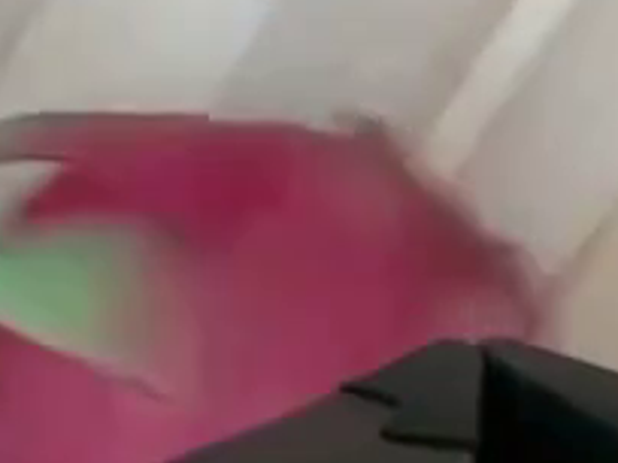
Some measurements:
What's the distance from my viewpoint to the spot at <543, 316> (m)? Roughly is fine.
~0.23 m.
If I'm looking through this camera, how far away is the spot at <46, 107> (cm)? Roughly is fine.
~24 cm.
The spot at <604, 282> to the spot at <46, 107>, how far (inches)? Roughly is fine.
~6 in.
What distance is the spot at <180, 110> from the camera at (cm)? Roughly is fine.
~24 cm.
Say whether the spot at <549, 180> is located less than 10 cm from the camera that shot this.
No.
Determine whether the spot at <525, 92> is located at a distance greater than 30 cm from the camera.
No.
